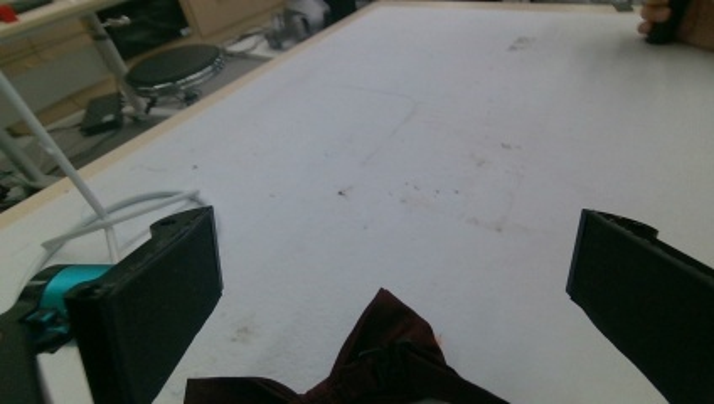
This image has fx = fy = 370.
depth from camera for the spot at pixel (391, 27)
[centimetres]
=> 58.3 cm
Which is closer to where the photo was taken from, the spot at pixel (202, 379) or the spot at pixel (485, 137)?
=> the spot at pixel (202, 379)
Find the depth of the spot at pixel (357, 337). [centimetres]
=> 17.5 cm
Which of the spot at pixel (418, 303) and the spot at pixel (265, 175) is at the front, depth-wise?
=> the spot at pixel (418, 303)
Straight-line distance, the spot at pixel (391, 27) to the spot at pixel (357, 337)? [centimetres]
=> 53.7 cm
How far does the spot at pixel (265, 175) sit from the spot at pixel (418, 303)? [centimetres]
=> 18.1 cm
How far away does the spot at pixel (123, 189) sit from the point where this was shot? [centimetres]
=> 33.4 cm
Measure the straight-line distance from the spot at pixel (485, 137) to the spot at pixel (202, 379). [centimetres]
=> 28.0 cm
